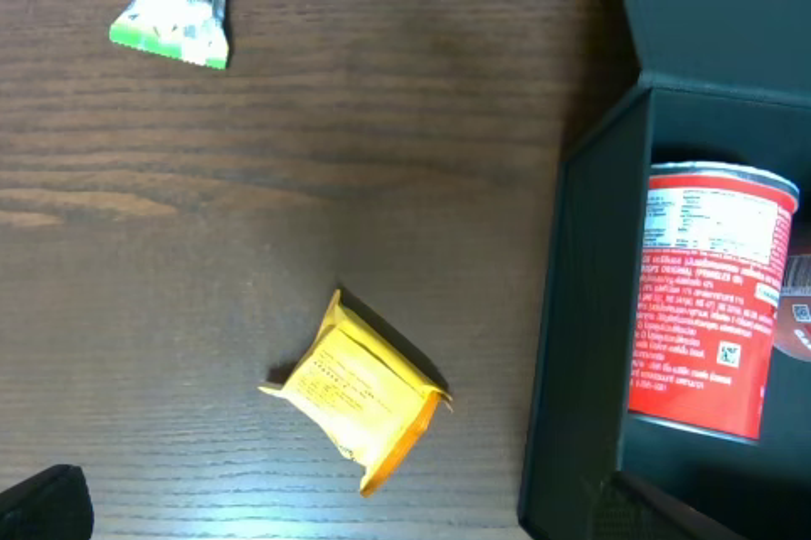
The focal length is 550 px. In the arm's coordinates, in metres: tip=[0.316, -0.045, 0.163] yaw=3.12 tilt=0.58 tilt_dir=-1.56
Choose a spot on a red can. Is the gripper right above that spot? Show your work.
Red can: at (720, 204)
Spot straight below the gripper: (339, 420)
Error right in the picture: about 0.143 m
Error up in the picture: about 0.086 m
Picture right, in the arm's axes = (cos(yaw), sin(yaw)) = (cos(3.12), sin(3.12)) = (-1.000, 0.022)
Picture up, in the arm's axes = (-sin(yaw), cos(yaw)) = (-0.022, -1.000)
Move = error right * picture right + error up * picture up = 0.143 * (-1.000, 0.022) + 0.086 * (-0.022, -1.000) = (-0.145, -0.083) m
New position = tip + move = (0.316, -0.045) + (-0.145, -0.083) = (0.171, -0.128) m
Distance to move = sqrt((-0.145)^2 + (-0.083)^2) = 0.167 m
Lined up (within 0.02 m)? 0.167 >= 0.02, so no
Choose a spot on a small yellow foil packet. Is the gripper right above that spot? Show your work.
Small yellow foil packet: at (357, 387)
Spot straight below the gripper: (339, 420)
Error right in the picture: about 0.008 m
Error up in the picture: about 0.014 m
Picture right, in the arm's axes = (cos(yaw), sin(yaw)) = (cos(3.12), sin(3.12)) = (-1.000, 0.022)
Picture up, in the arm's axes = (-sin(yaw), cos(yaw)) = (-0.022, -1.000)
Move = error right * picture right + error up * picture up = 0.008 * (-1.000, 0.022) + 0.014 * (-0.022, -1.000) = (-0.008, -0.014) m
New position = tip + move = (0.316, -0.045) + (-0.008, -0.014) = (0.308, -0.059) m
Distance to move = sqrt((-0.008)^2 + (-0.014)^2) = 0.016 m
Lined up (within 0.02 m)? 0.016 < 0.02, so yes
